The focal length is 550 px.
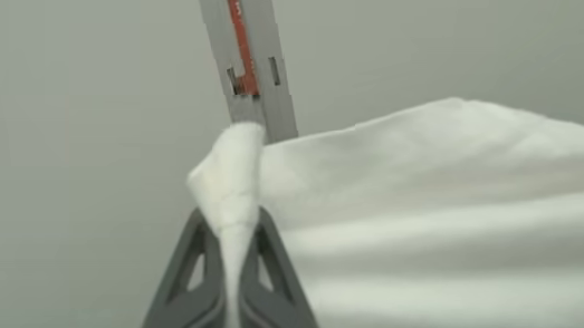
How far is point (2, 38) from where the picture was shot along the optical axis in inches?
21.88

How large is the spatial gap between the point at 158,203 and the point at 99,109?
0.138m

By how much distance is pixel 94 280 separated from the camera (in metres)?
0.665

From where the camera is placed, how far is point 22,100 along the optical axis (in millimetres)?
579

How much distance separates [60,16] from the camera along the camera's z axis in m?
0.573

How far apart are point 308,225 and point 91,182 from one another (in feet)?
1.850

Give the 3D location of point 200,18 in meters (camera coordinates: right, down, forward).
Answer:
(-0.106, -0.169, 0.631)

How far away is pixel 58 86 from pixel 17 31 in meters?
0.072

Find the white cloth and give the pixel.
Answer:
(479, 279)

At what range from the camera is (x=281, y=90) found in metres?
0.690

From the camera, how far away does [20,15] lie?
55.7cm

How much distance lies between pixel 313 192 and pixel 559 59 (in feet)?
2.639

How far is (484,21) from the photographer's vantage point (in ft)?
2.512

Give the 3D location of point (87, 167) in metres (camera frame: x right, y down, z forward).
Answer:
(-0.243, 0.003, 0.625)

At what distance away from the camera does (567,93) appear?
2.785 ft
